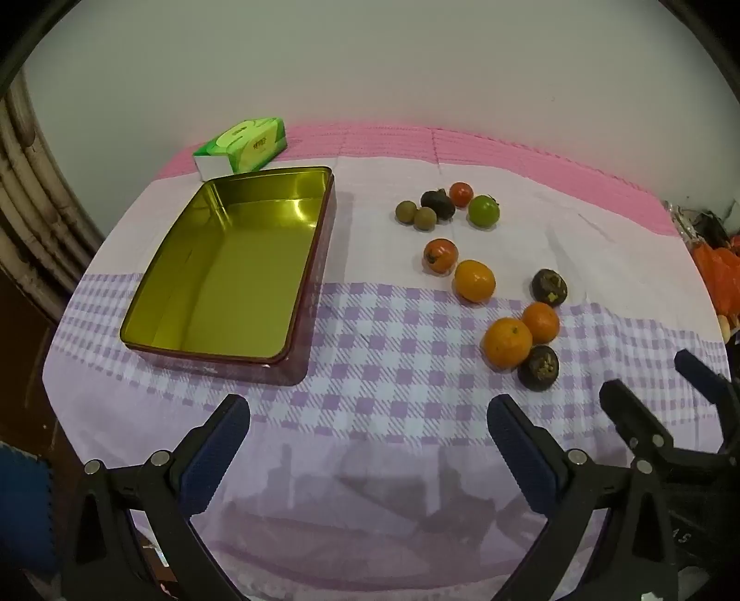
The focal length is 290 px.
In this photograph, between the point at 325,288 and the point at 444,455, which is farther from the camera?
the point at 325,288

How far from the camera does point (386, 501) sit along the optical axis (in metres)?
0.17

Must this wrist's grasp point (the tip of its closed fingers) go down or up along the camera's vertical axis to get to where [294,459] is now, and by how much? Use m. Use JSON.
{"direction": "down", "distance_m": 0.070}

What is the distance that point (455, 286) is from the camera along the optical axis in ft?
0.81

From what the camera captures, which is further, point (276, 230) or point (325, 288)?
point (276, 230)

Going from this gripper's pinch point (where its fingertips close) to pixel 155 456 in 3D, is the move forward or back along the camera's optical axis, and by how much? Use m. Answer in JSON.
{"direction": "back", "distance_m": 0.071}

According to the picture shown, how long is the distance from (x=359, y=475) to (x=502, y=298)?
202 mm

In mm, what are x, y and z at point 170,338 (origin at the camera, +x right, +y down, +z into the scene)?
(-190, 23, 227)

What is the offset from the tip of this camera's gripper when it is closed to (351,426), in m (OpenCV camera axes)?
(-0.012, 0.047, 0.065)

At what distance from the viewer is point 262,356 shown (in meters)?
0.22

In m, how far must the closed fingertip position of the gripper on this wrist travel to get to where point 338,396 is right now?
0.08

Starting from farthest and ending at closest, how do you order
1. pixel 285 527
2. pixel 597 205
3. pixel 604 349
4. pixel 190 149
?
pixel 190 149
pixel 597 205
pixel 604 349
pixel 285 527

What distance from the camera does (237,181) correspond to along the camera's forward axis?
293mm

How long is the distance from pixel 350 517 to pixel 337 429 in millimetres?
67

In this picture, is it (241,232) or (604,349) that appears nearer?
(604,349)

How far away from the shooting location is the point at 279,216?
0.31 meters

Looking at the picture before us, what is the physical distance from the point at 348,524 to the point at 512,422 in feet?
0.48

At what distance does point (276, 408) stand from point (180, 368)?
94mm

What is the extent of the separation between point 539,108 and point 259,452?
2.180 feet

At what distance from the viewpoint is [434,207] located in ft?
0.95

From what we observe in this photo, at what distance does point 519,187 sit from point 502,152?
0.392 feet

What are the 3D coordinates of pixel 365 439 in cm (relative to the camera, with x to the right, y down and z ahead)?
(-0.2, 9.0, 19.0)

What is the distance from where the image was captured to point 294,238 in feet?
0.95

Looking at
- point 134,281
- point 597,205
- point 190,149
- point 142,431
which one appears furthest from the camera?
point 190,149

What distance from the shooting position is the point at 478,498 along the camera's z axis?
16.5cm

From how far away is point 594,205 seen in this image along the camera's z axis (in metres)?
0.36

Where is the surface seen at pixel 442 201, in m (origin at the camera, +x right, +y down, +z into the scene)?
(0.081, -0.122, 0.285)
